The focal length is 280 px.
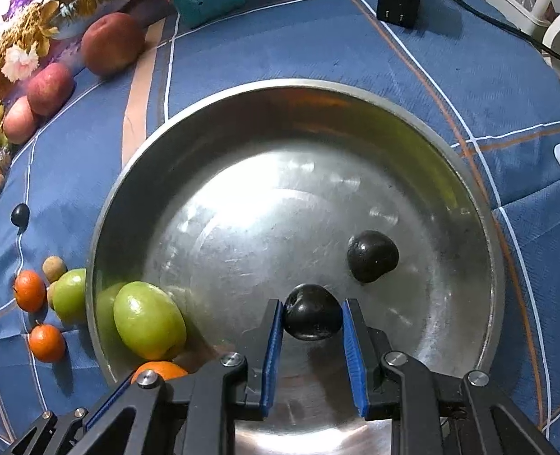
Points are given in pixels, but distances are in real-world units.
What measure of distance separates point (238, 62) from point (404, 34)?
14.9 cm

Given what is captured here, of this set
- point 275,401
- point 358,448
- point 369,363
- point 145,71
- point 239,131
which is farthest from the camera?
point 145,71

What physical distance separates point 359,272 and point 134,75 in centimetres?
28.5

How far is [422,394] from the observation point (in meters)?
0.056

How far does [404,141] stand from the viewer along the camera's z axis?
13.4 centimetres

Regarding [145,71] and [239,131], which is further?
[145,71]

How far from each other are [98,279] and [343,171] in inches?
6.64

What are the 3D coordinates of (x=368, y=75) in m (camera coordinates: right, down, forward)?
(0.062, -0.113, 0.174)

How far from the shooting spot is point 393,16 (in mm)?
181

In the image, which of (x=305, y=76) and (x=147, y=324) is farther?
(x=305, y=76)

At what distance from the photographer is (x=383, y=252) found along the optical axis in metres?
0.128

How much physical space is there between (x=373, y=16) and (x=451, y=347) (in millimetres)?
280

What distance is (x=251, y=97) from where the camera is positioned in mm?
155

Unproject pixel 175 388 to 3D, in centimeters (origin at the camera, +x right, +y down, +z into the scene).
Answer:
(-3.3, 4.8, 7.0)

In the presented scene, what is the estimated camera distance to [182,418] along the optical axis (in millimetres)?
66

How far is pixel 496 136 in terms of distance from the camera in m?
0.145

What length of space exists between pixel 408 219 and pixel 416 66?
13.0 centimetres

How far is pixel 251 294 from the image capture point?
155mm

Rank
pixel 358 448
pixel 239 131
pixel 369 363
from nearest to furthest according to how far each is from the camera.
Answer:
pixel 369 363 < pixel 358 448 < pixel 239 131

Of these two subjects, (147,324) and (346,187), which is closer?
(147,324)

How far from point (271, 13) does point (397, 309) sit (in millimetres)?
284

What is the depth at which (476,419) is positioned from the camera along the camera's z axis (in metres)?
0.044

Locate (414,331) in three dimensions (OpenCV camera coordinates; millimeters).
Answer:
(72, 57, 129)
